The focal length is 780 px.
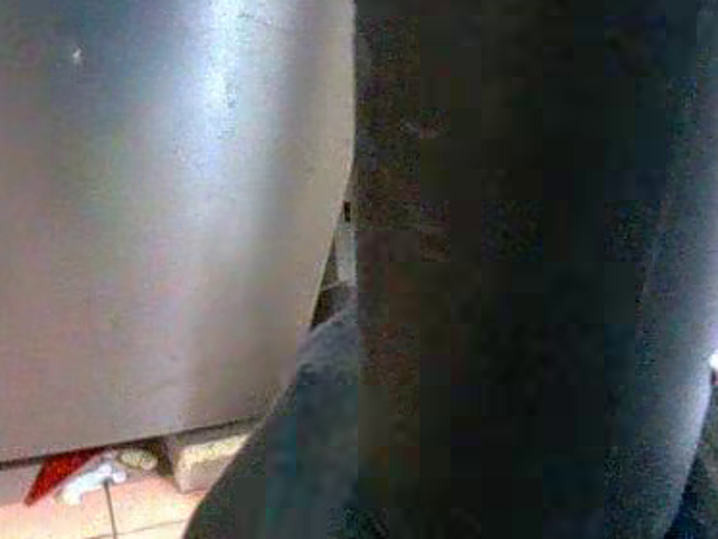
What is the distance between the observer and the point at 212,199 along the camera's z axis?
0.707m

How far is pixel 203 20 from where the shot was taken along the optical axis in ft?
1.952

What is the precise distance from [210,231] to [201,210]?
0.089 feet

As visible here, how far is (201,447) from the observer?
0.918m

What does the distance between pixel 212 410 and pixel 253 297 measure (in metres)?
0.178

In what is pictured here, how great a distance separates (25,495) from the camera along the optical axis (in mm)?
896

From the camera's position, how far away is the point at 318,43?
25.17 inches

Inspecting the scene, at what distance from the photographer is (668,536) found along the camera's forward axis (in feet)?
0.197

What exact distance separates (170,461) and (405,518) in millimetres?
939

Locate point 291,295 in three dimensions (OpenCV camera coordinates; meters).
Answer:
(-0.069, 0.028, 0.826)

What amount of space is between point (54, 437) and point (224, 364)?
192mm

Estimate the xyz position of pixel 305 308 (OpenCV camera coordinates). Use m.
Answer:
(-0.057, 0.043, 0.847)

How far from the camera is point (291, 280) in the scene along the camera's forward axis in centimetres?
81.1

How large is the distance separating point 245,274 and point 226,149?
150mm

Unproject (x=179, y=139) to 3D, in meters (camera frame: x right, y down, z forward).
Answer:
(-0.146, -0.107, 0.656)

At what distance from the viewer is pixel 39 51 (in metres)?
0.571

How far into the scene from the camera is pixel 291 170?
0.716 metres

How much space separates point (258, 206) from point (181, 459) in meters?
0.354
